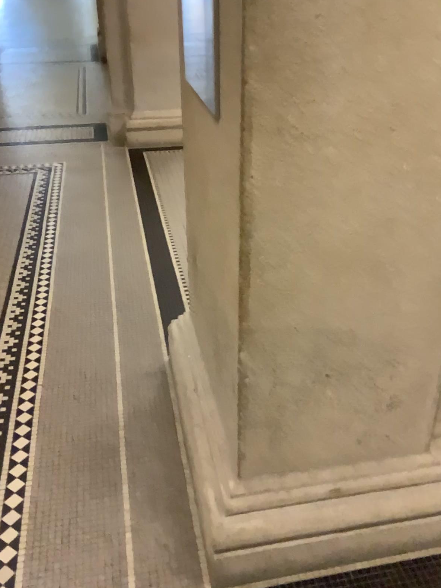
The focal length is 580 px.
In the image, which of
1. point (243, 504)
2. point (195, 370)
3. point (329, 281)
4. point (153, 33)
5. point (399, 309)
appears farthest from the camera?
point (153, 33)

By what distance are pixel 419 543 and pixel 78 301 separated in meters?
1.85

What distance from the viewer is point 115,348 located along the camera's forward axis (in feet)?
8.28

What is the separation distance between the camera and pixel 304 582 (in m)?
1.62

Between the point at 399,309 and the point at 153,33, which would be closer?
the point at 399,309

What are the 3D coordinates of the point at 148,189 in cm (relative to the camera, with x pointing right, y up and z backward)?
(-51, 74, -410)

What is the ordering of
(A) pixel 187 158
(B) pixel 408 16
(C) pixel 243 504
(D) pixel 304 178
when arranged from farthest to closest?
(A) pixel 187 158
(C) pixel 243 504
(D) pixel 304 178
(B) pixel 408 16

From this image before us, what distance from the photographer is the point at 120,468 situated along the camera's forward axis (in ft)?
6.41

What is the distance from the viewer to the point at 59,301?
2.87 m

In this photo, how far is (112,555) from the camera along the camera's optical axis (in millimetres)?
1689

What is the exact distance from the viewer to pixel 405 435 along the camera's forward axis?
1.62 meters

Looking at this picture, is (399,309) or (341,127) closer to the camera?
(341,127)

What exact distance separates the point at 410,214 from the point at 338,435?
2.07ft

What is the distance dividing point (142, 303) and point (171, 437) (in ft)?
2.95

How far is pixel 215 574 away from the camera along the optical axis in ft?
5.23

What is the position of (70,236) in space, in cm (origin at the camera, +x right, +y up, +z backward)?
(-90, 34, -350)

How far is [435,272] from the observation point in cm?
136

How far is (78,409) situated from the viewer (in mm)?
2201

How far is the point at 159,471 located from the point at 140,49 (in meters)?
3.89

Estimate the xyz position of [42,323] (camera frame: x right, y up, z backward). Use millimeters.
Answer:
(-821, -135, -2703)

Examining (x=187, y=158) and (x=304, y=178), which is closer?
(x=304, y=178)

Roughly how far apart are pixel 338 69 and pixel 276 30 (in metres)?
0.14

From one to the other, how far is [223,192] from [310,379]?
509mm
